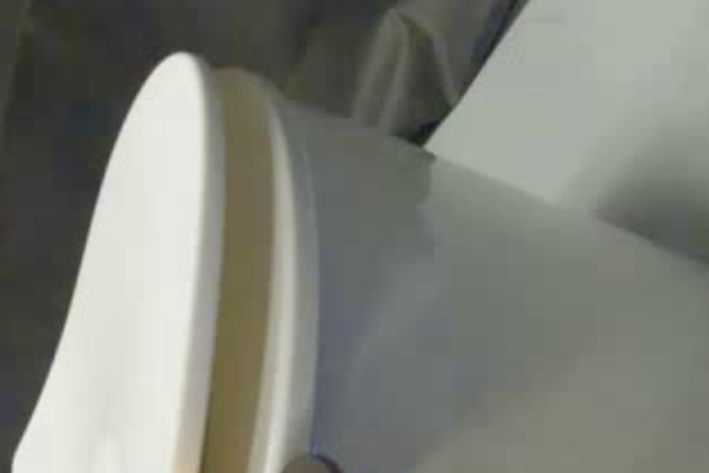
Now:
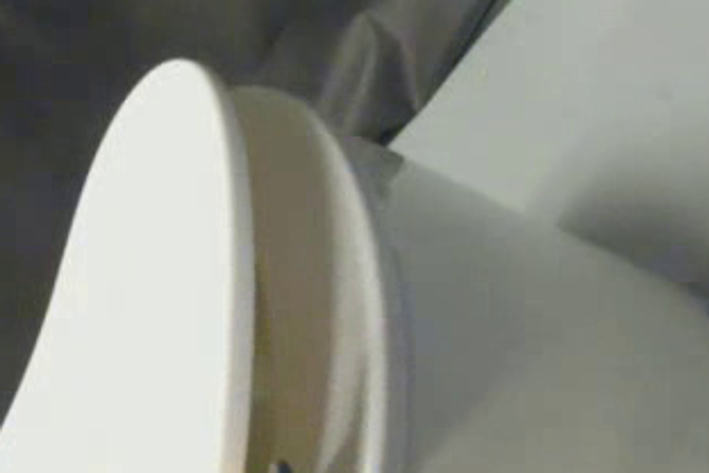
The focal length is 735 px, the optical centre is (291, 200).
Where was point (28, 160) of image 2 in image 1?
[68, 169]
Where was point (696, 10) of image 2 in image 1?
out of view
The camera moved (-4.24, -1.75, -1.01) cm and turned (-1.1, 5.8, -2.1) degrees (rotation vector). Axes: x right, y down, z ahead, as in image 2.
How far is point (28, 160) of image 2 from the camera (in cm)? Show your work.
Match in image 1: (68, 169)
Lens distortion: too large to triangulate
Depth by eye ≈ 88.9 cm
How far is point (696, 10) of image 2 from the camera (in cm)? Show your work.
Match in image 1: out of view, so can't triangulate
Depth by eye ≈ 56.6 cm
